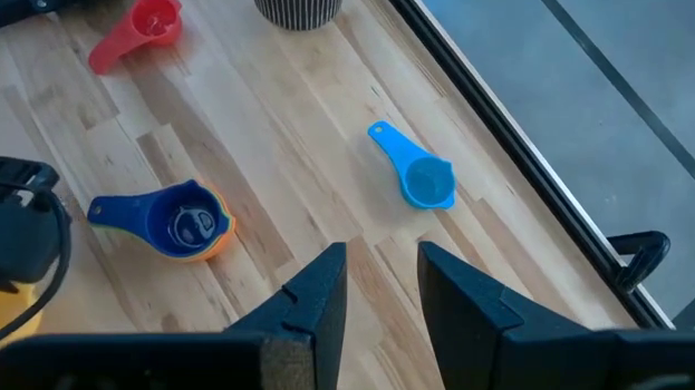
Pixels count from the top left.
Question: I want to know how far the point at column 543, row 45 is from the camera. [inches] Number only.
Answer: 65

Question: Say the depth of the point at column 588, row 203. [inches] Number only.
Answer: 57

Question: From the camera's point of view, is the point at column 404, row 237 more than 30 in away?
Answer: No.

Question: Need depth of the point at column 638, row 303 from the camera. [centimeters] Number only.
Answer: 45

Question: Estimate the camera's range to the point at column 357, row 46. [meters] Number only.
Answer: 0.52

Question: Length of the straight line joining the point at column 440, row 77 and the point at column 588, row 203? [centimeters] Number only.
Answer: 127

